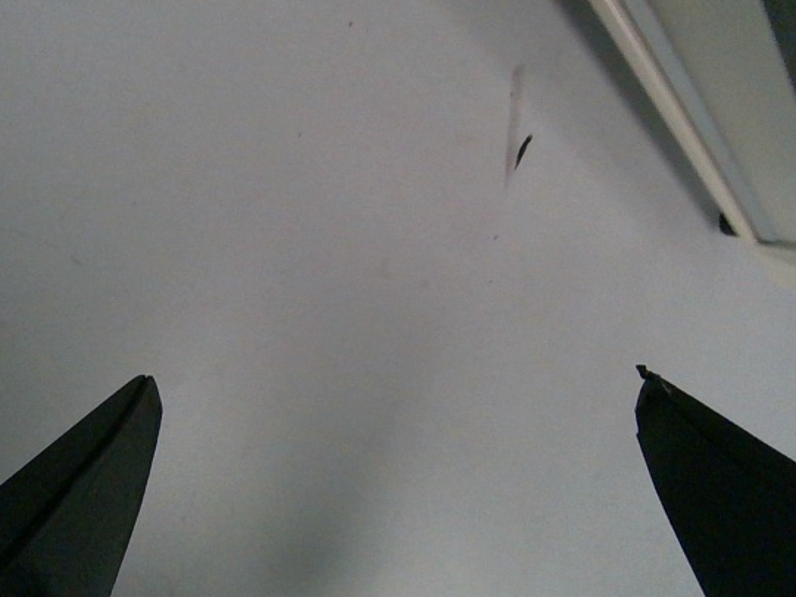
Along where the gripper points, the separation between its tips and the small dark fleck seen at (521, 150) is 12.6 cm.
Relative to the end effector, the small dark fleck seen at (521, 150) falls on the right.
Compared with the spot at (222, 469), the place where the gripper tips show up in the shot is higher.
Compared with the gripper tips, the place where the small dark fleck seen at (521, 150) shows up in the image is higher.
